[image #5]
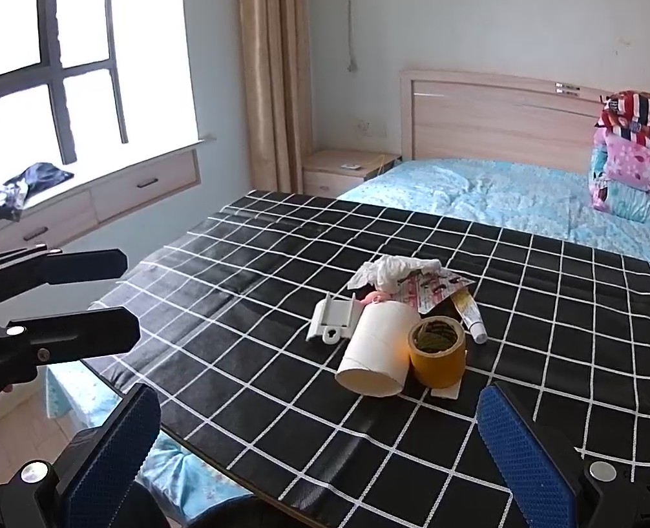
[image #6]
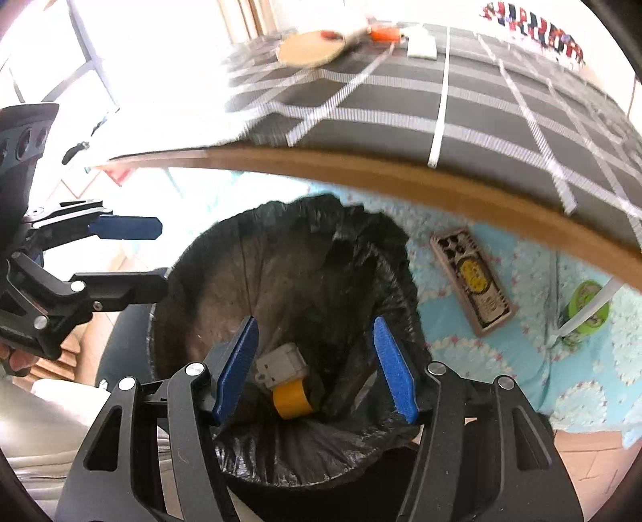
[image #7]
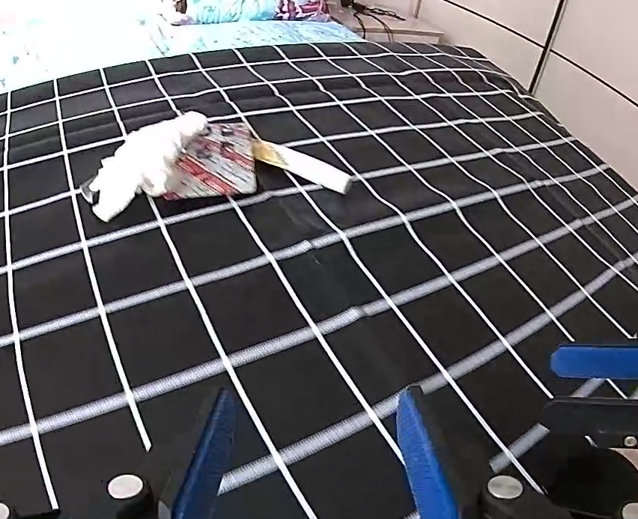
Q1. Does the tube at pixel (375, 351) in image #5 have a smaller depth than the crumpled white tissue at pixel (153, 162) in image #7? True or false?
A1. False

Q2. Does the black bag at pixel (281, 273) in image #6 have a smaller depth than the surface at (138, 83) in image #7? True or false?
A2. True

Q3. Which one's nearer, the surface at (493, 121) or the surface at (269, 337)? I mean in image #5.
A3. surface at (269, 337)

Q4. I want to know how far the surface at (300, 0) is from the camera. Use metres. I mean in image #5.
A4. 1.85

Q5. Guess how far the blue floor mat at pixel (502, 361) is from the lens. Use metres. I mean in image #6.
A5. 0.24

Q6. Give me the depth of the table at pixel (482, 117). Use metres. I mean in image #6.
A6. 0.07

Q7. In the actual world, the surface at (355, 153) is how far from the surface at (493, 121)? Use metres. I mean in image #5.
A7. 0.83

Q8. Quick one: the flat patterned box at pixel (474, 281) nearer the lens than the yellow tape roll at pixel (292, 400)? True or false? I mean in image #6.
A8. False

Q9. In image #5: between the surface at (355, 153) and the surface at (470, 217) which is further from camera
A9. surface at (355, 153)

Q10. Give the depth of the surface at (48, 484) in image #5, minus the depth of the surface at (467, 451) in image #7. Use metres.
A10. -0.03

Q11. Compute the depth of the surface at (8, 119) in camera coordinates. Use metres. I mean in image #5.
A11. 1.45

